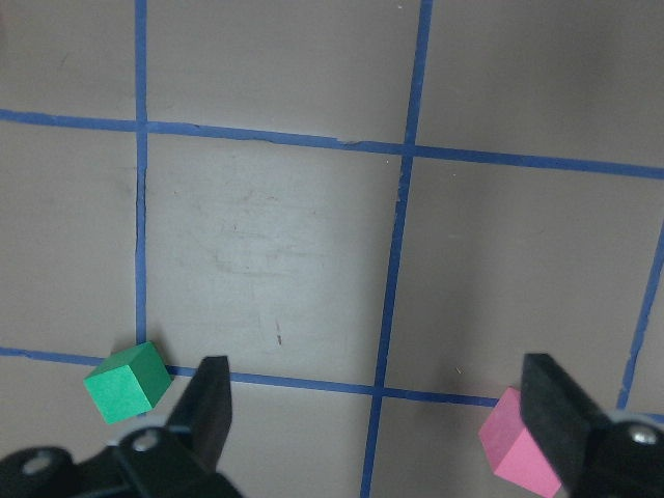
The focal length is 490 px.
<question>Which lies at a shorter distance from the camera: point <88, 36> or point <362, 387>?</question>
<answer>Point <88, 36></answer>
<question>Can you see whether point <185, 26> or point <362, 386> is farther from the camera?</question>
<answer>Point <362, 386></answer>
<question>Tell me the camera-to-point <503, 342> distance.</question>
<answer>46.5 cm</answer>
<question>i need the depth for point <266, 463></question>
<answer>50.7 cm</answer>
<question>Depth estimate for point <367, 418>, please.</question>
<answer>49.0 cm</answer>
